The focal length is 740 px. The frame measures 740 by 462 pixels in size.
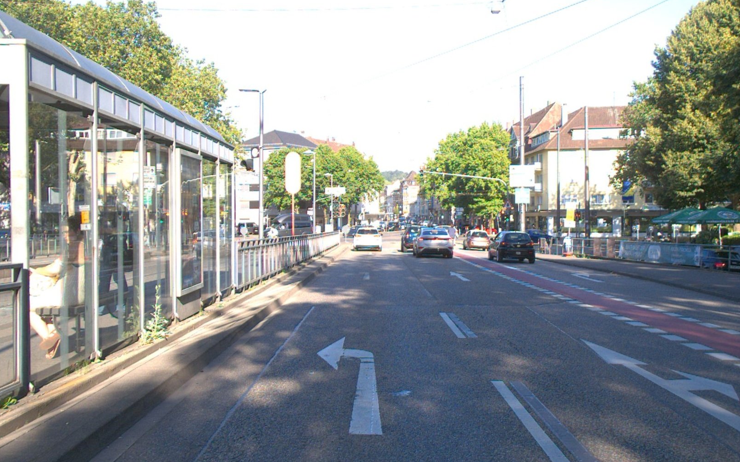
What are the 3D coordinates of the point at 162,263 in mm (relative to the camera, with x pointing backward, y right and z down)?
(-9241, -2563, 375)

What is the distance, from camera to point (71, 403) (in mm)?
5928

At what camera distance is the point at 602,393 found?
6.90 metres

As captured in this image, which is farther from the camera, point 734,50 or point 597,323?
point 734,50

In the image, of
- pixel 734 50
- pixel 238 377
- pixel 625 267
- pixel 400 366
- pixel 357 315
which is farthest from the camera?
pixel 734 50

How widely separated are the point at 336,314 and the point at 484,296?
4.73 meters

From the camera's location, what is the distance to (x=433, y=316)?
12.9 metres

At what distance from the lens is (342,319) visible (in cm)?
1245

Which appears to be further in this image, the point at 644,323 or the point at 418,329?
the point at 644,323

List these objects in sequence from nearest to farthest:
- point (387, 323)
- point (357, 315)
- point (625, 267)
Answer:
point (387, 323)
point (357, 315)
point (625, 267)

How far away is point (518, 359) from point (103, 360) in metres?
4.60

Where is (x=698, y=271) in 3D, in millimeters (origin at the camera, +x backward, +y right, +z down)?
(-24611, 11024, 1295)

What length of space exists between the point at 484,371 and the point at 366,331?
341 cm

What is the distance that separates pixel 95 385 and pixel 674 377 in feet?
18.8

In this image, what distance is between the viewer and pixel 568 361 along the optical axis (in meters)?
8.54

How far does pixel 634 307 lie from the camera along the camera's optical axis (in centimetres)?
1470

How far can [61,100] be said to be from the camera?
6.25 meters

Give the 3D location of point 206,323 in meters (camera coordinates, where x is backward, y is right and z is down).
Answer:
(-10.47, -2.29, 1.23)

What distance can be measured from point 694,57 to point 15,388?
182ft

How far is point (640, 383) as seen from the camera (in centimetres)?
734

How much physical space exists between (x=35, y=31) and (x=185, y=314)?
168 inches

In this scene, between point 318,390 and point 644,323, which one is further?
point 644,323

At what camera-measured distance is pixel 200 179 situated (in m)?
10.9
